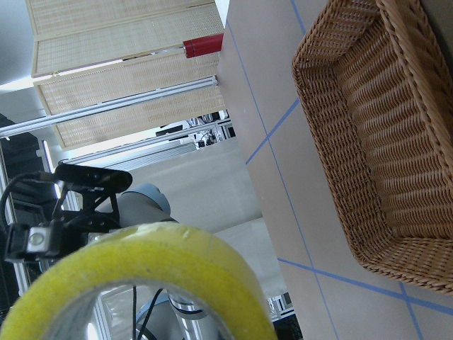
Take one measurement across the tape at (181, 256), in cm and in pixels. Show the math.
Actual size ≈ 7.5 cm
Opposite edges: (36, 281), (257, 281)
Size in the image = 257 - 36 = 221 px
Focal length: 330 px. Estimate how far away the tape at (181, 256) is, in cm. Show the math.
Distance from the camera = focal length · actual size / size in the image = 330 · 7.5 / 221 = 11.2 cm
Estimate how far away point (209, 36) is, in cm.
123.4
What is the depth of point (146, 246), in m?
0.107
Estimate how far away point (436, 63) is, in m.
0.323
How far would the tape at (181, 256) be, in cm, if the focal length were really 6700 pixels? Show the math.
Distance from the camera = focal length · actual size / size in the image = 6700 · 7.5 / 221 = 227.4 cm
